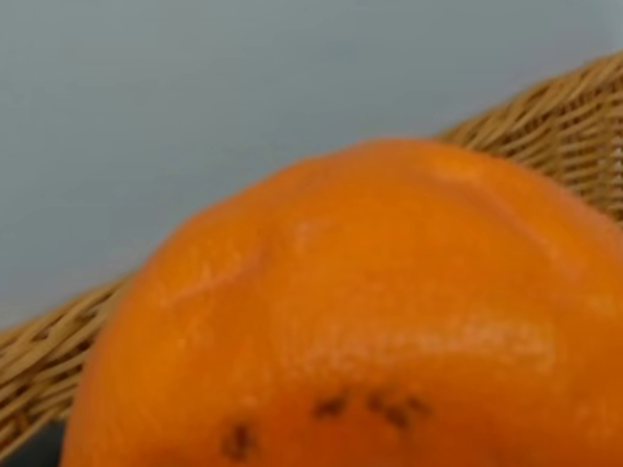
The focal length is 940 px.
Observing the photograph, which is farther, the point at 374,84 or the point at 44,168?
the point at 374,84

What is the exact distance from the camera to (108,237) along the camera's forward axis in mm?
295

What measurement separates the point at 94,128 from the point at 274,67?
0.056m

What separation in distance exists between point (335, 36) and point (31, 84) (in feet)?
0.297

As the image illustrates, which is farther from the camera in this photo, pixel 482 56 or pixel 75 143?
pixel 482 56

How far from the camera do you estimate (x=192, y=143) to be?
0.933 ft

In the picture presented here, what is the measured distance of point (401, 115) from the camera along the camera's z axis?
0.327m

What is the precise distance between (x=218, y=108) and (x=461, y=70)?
94 mm

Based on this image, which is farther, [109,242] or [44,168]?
[109,242]

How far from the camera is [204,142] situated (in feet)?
0.941

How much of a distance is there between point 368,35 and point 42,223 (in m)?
0.112

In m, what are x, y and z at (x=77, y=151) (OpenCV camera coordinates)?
(-0.064, -0.023, 0.265)

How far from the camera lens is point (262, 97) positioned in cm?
28.5

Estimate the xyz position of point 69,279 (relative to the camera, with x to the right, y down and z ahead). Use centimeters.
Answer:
(-7.5, 1.4, 30.0)

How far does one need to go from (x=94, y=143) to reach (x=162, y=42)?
3.5 centimetres

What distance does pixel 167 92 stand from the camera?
266mm

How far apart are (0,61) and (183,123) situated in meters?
0.059

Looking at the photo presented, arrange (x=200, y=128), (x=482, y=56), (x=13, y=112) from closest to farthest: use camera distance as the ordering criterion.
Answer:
(x=13, y=112) < (x=200, y=128) < (x=482, y=56)

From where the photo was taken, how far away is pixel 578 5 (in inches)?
13.23

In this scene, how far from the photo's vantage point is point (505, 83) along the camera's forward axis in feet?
1.135

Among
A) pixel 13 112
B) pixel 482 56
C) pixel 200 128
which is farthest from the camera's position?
pixel 482 56

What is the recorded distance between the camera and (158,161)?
282mm

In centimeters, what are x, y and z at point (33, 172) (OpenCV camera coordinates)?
(-7.5, -1.7, 26.2)
